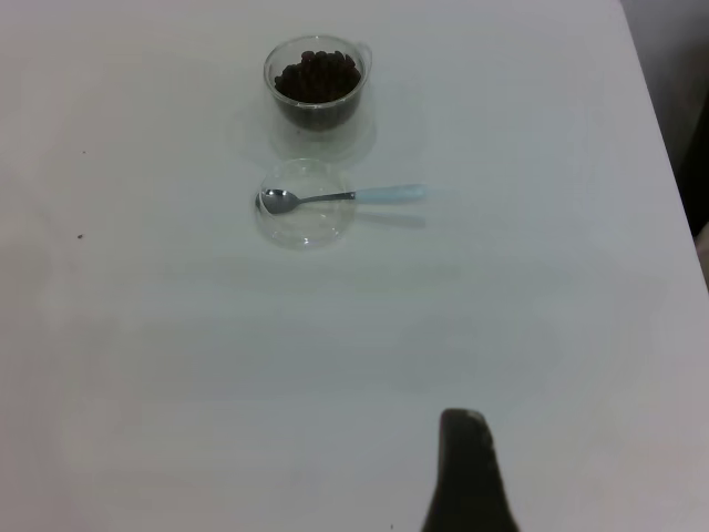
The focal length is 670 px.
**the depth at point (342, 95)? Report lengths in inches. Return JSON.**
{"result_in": 22.6}

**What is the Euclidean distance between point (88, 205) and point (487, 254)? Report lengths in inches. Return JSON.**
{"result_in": 13.5}

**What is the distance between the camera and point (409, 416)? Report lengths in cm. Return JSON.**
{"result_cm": 48.2}

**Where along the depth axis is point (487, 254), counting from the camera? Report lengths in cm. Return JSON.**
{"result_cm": 55.1}

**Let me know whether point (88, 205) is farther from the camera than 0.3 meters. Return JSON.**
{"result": true}

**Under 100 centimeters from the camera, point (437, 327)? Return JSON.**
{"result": true}

